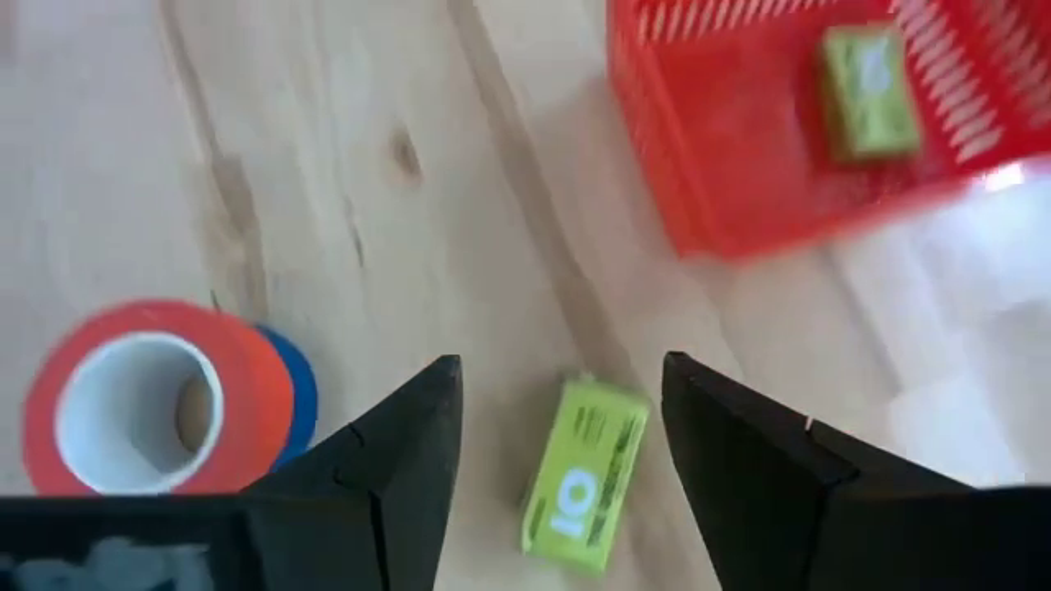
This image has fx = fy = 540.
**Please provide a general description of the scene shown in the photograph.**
The view looks down on a pale wooden surface with visible grain, with two dark gripper jaws at the lower edge. A small yellow-green box lies between the open jaws, and rolls of what appears to be tape stand to the left. At the upper right is a slotted plastic basket containing another small yellow-green box.

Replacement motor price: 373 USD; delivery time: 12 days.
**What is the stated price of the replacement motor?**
373 USD.

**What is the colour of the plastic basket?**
Red.

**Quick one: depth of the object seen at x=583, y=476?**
17.2 cm

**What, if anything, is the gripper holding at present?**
Nothing appears to be held.

